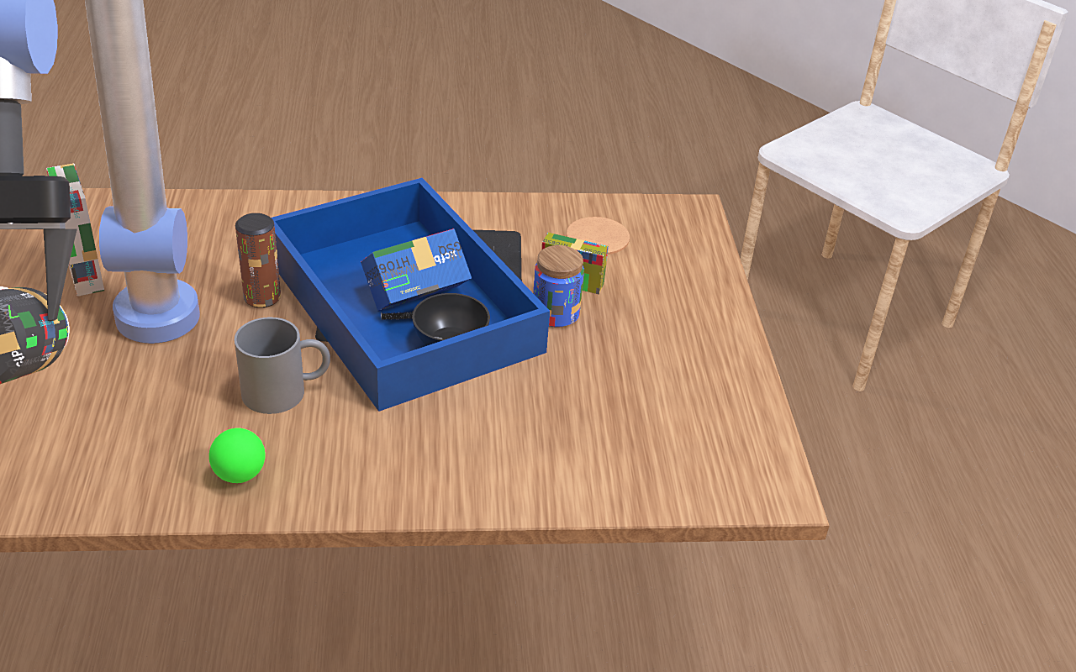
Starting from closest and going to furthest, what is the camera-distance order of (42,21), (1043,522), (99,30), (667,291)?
(42,21) → (99,30) → (667,291) → (1043,522)

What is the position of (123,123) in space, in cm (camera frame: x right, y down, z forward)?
(-51.5, -26.4, 153.7)

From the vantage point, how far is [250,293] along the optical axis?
5.772 feet

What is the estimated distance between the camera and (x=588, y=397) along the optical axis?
1.668 metres

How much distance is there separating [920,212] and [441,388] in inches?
56.28

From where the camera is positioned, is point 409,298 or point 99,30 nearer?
point 99,30

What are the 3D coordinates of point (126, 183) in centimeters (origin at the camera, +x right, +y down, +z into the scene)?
(-52.6, -19.5, 157.9)

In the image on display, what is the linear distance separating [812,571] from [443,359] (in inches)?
45.72

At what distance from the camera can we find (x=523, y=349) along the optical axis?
1.706m

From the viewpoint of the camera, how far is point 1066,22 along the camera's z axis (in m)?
3.263

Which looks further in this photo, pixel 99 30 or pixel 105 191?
pixel 105 191

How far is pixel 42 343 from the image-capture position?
114.9 cm

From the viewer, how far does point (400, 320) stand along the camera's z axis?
69.65 inches

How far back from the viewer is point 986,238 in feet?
11.288

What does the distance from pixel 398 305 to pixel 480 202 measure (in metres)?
0.308

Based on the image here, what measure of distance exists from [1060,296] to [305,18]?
8.548 ft

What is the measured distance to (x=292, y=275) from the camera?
1.780 m
